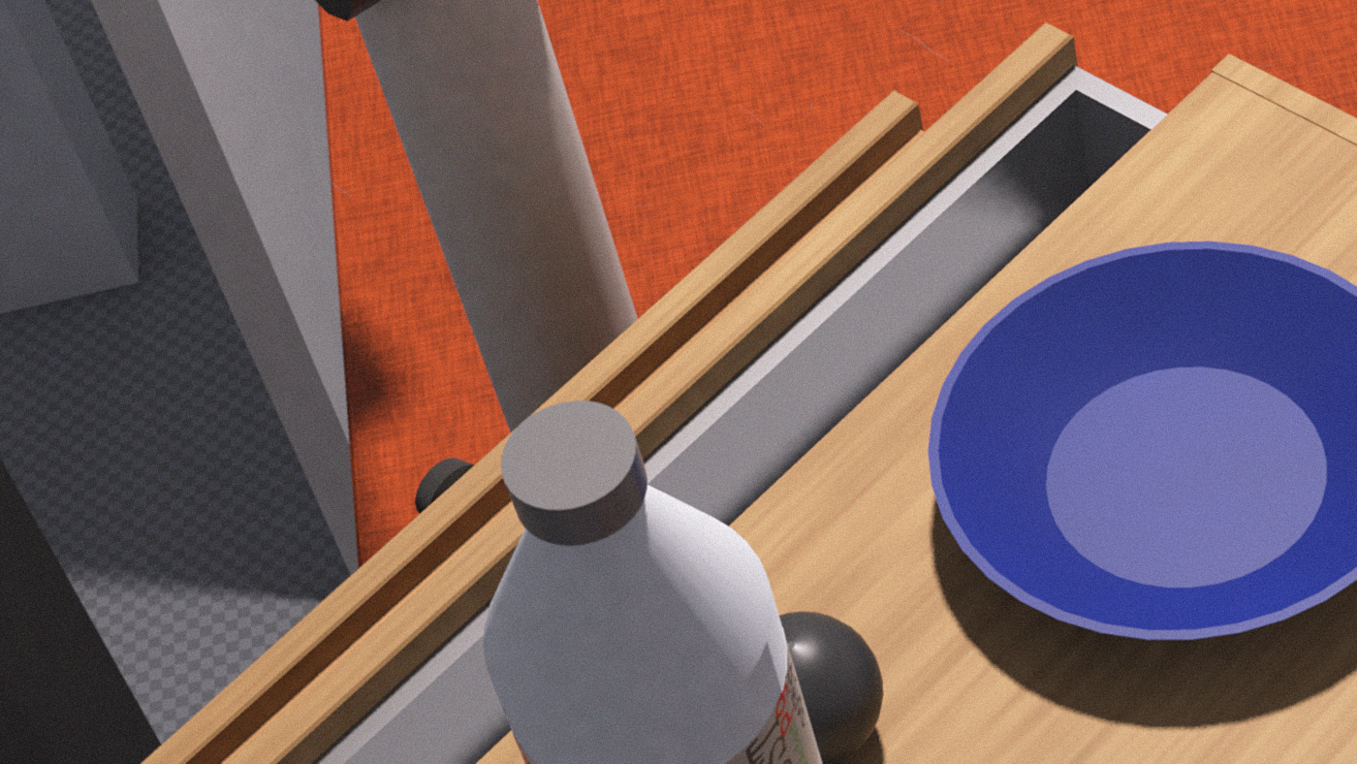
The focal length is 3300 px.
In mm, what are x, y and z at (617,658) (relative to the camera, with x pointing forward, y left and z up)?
(733, 13, -61)

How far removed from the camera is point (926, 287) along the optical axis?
1.066 meters

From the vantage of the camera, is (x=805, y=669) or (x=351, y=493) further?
(x=351, y=493)

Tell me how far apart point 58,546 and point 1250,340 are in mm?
1775

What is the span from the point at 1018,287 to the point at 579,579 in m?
0.306

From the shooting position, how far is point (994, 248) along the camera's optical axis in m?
1.085

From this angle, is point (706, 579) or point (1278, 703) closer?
point (706, 579)

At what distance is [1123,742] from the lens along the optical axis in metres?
0.886

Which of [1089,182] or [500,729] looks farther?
[1089,182]

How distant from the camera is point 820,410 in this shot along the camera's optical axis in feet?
3.462

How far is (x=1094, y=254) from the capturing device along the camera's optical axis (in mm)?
998

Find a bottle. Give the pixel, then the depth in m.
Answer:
[632,614], 0.729 m

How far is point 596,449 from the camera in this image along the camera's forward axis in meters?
0.715

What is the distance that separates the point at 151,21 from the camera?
2.040 meters

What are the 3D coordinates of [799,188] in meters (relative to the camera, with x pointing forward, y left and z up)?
(1.165, -0.043, 0.068)

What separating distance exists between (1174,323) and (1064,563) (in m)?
0.089

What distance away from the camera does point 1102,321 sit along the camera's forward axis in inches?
37.89

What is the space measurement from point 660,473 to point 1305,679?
0.217m
